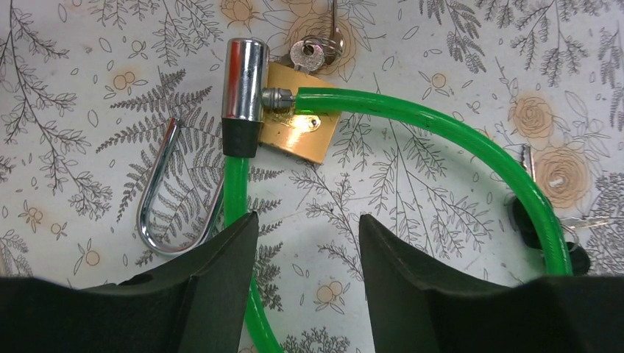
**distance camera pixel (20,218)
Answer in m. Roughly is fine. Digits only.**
0.18

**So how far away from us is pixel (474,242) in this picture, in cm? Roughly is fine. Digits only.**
19

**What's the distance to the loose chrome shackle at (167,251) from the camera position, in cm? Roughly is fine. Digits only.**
18

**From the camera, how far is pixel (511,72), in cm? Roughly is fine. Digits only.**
20

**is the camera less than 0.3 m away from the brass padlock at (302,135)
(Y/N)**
Y

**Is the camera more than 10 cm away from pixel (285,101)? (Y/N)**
Y

